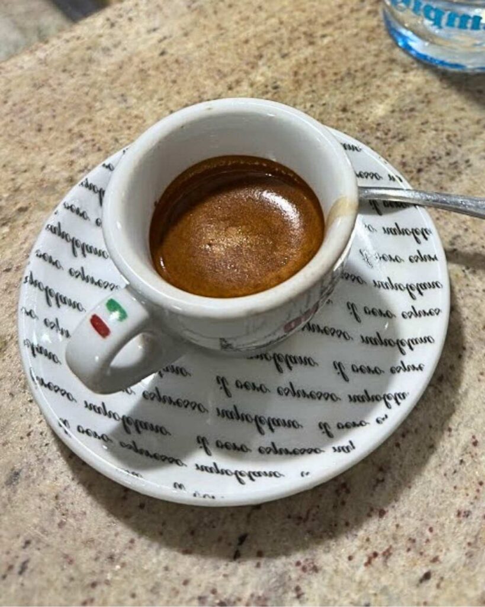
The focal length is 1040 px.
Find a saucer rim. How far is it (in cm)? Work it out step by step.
Position in the image: (256, 493)
Opposite edges: (62, 441), (444, 338)
Apparent span = √((444 - 62)² + (441 - 338)²) = 396 px
Physical span ≈ 10.1 cm
Depth = focal length · physical span / apparent span = 1040 · 10.1 / 396 = 26.5 cm
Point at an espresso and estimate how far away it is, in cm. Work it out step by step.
Position in the image: (234, 226)
Opposite edges: (150, 246), (321, 208)
Apparent span = √((321 - 150)² + (246 - 208)²) = 175 px
Physical span ≈ 4.8 cm
Depth = focal length · physical span / apparent span = 1040 · 4.8 / 175 = 28.5 cm
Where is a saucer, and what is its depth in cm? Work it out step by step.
Position in the image: (251, 395)
Opposite edges: (30, 386), (442, 337)
Apparent span = √((442 - 30)² + (386 - 337)²) = 415 px
Physical span ≈ 11.2 cm
Depth = focal length · physical span / apparent span = 1040 · 11.2 / 415 = 28.1 cm
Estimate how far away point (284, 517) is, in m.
0.275
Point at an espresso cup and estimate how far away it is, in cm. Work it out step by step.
Position in the image: (187, 309)
Opposite edges: (93, 389), (311, 118)
Apparent span = √((311 - 93)² + (389 - 118)²) = 348 px
Physical span ≈ 8.9 cm
Depth = focal length · physical span / apparent span = 1040 · 8.9 / 348 = 26.6 cm
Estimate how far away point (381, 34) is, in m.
0.371
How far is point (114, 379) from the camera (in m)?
0.258
